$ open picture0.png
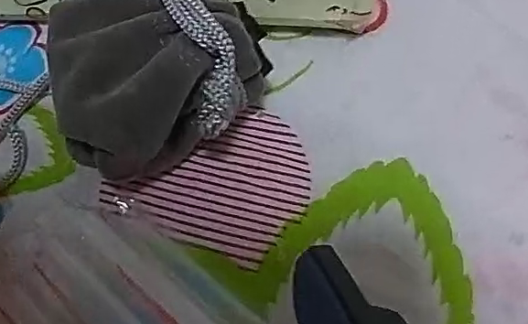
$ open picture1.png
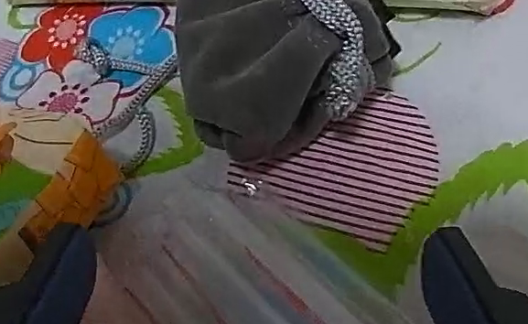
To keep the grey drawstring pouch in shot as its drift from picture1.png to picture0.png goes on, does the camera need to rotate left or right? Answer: Left.
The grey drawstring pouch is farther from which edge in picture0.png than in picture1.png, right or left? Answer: Right.
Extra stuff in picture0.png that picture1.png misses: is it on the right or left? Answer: Right.
